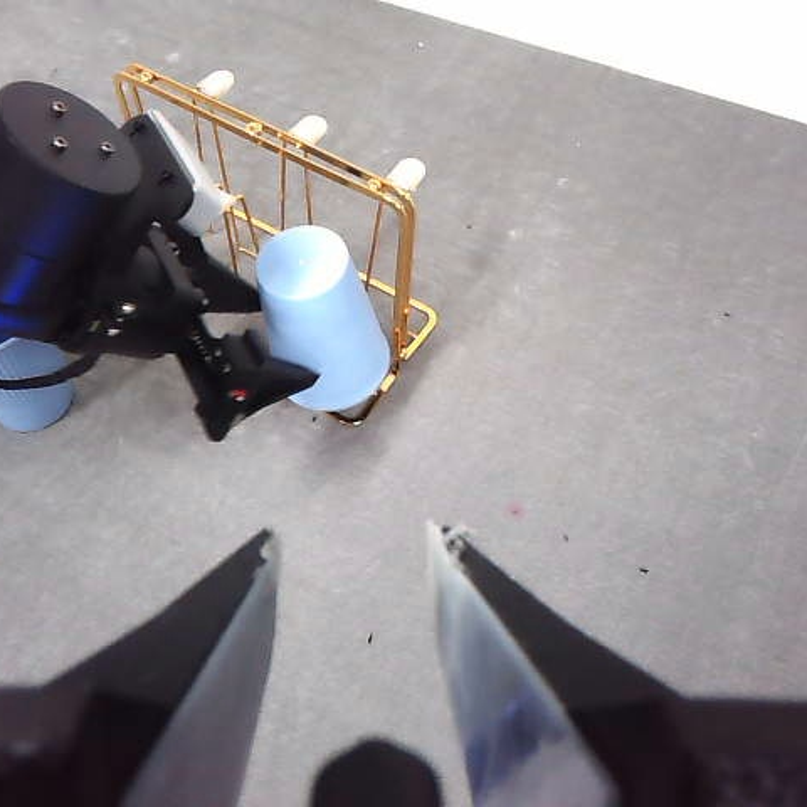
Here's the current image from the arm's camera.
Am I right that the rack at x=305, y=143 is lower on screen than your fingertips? No.
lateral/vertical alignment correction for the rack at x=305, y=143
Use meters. The move is 0.033 m left and 0.053 m up.
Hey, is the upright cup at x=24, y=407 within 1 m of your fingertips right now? Yes
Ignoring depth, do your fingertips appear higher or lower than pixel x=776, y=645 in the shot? In the shot, the fingertips appear higher than pixel x=776, y=645.
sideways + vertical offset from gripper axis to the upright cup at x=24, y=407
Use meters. Aligning the claw with the upright cup at x=24, y=407 in the end effector's frame takes 0.229 m left and 0.117 m down.
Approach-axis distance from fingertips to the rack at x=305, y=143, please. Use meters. About 0.328 m along the axis.
